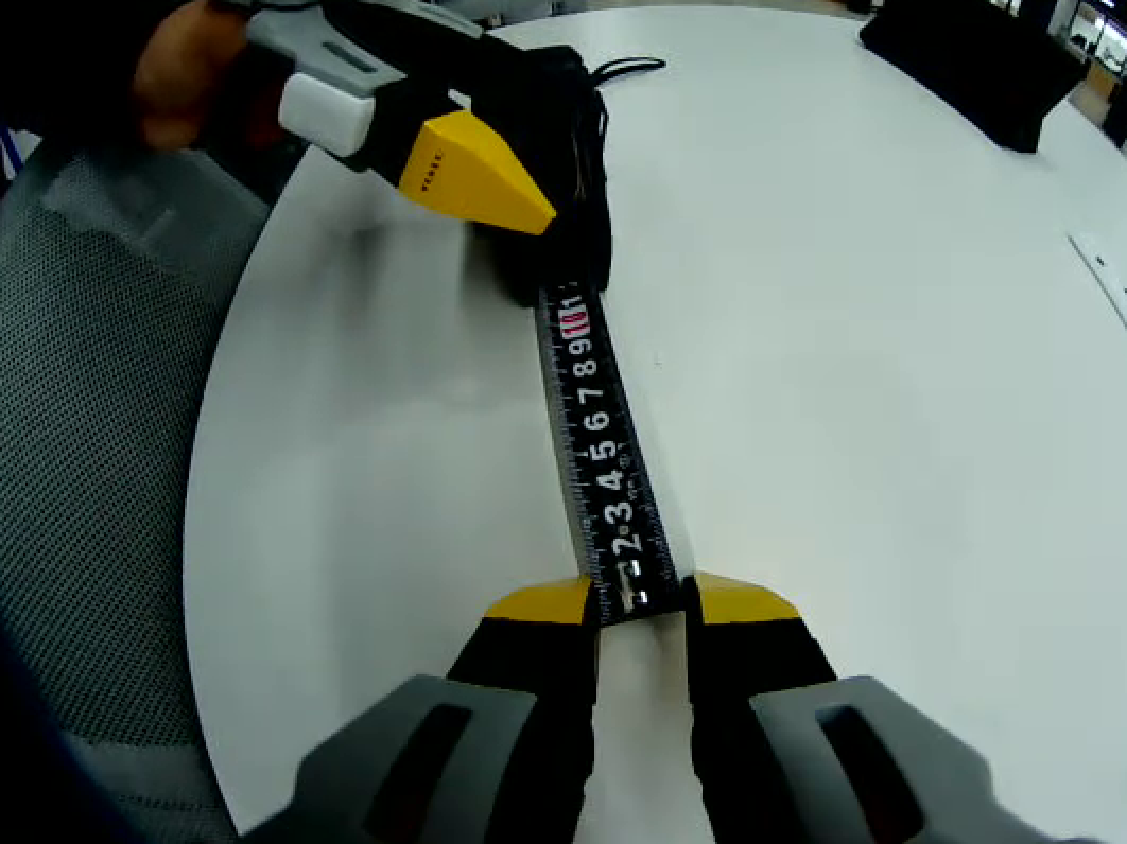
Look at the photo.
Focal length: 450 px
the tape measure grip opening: 2.5 cm
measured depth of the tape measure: 12.5 cm
